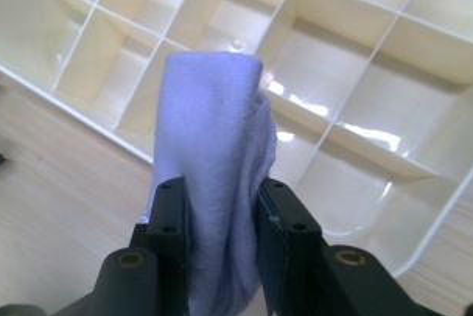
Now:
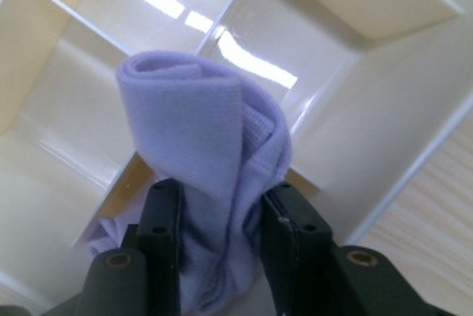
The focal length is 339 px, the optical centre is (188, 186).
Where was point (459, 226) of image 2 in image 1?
out of view
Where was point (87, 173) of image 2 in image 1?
hidden
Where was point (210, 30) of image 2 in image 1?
[342, 95]
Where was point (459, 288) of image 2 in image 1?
out of view
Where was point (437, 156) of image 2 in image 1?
out of view
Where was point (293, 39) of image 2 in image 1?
[401, 93]
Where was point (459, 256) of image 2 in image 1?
out of view
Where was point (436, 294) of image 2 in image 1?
out of view
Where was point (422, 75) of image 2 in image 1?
out of view
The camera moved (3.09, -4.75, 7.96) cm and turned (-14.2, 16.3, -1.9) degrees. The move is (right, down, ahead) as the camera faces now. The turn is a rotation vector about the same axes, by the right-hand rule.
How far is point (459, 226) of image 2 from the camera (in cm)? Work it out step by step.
Same point in image 1: out of view, so can't triangulate
Depth by eye ~ 16.2 cm
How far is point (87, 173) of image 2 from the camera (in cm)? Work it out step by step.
Same point in image 1: hidden, so can't triangulate
Depth by eye ~ 15.7 cm
